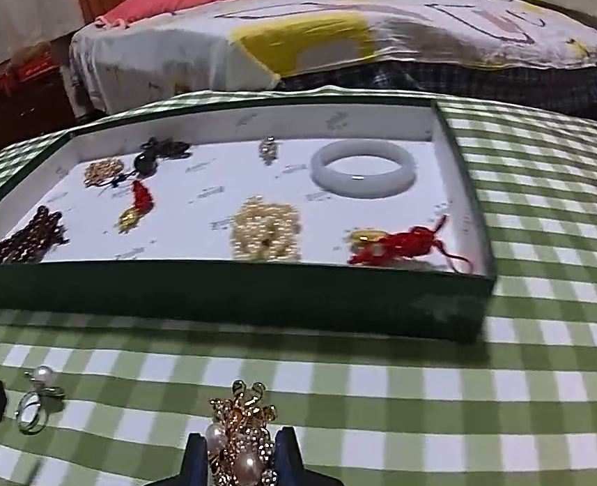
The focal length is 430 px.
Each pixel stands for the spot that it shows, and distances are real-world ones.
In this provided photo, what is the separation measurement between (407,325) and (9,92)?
221.2 cm

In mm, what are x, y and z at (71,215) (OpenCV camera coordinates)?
(-165, -27, 284)

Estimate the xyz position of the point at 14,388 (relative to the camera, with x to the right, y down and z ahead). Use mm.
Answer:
(-133, 63, 159)

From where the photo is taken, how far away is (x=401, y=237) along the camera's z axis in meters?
0.192

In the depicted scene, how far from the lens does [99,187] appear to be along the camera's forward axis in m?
0.316

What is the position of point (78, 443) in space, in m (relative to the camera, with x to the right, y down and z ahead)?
(-0.084, 0.074, 0.134)

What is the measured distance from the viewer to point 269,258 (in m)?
0.203

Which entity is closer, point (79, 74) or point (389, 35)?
point (389, 35)

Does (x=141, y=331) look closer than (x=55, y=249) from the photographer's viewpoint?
Yes

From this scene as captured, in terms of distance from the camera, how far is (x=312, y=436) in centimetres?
13.3

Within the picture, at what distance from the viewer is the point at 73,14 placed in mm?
1863

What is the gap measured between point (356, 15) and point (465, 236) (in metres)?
0.528

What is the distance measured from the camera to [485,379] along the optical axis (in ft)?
0.477

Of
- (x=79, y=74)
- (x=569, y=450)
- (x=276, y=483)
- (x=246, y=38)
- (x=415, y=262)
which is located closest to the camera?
(x=276, y=483)

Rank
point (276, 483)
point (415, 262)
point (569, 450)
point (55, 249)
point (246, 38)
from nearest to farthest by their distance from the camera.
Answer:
point (276, 483)
point (569, 450)
point (415, 262)
point (55, 249)
point (246, 38)

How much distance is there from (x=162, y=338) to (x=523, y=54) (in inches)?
37.66

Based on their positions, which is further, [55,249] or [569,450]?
[55,249]

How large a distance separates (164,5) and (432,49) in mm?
1605

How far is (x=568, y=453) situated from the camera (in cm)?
11.6

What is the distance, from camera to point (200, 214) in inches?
10.03

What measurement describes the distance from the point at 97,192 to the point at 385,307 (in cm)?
25.0

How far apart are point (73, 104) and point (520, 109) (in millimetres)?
2435

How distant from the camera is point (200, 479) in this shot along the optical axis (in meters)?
0.085
